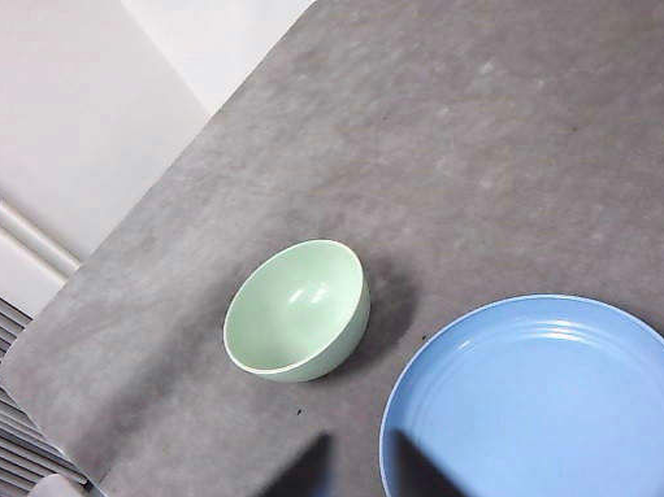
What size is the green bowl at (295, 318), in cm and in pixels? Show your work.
Real size: about 13.1 cm
Edge pixels: (245, 369), (357, 257)
Size in the image = sqrt((357 - 245)^2 + (369 - 257)^2) = 158 px
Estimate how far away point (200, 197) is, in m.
0.765
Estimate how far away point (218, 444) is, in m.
0.510
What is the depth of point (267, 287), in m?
0.554
